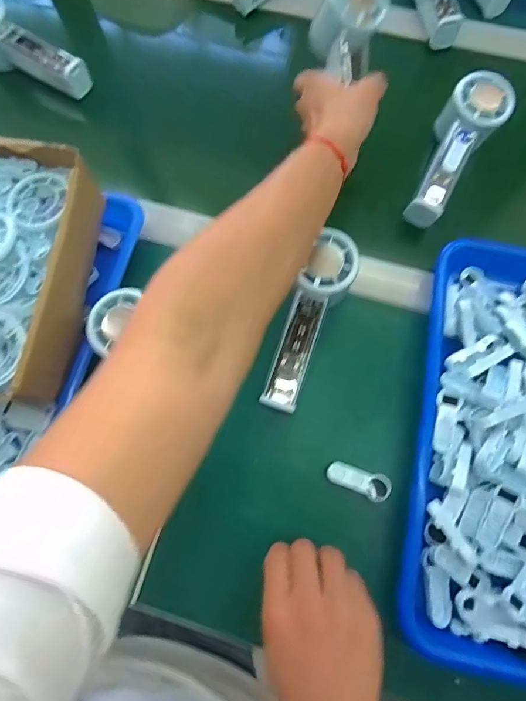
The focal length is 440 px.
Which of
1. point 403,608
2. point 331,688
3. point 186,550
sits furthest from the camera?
point 186,550

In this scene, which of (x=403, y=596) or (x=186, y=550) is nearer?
(x=403, y=596)

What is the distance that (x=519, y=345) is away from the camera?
367mm

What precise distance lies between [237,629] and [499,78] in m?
0.537

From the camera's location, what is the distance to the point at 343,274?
363 millimetres

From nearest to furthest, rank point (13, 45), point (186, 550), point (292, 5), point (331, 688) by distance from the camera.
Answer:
1. point (331, 688)
2. point (186, 550)
3. point (13, 45)
4. point (292, 5)

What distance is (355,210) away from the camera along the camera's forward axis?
0.628 m

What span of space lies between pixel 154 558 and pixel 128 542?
0.748ft

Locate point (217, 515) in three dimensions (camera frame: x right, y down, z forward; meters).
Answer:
(-0.038, 0.139, 0.394)

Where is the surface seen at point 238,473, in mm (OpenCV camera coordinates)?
(-21, 107, 403)

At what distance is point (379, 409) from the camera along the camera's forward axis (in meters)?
0.402

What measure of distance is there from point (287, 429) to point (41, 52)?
49.1 cm

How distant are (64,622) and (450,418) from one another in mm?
306

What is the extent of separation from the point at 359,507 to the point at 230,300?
0.238 m

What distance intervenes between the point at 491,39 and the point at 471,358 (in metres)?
0.403

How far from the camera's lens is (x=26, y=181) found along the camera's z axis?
0.379 m

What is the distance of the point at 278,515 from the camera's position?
1.306 feet

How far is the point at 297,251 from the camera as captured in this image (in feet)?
0.923

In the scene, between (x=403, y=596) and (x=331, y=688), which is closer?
(x=331, y=688)

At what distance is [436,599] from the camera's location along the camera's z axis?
34.4 centimetres

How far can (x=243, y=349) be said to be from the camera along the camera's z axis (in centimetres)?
25.6

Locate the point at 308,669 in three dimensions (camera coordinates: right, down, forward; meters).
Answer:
(0.027, 0.183, 0.272)

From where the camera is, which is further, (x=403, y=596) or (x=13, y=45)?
(x=13, y=45)
